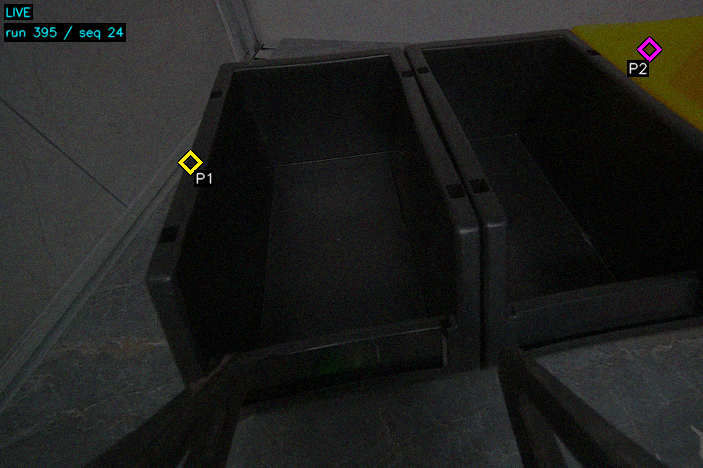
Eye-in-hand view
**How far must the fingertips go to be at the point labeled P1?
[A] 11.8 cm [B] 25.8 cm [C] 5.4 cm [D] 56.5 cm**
[A]

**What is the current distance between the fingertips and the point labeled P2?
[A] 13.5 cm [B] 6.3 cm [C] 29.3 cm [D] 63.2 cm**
[C]

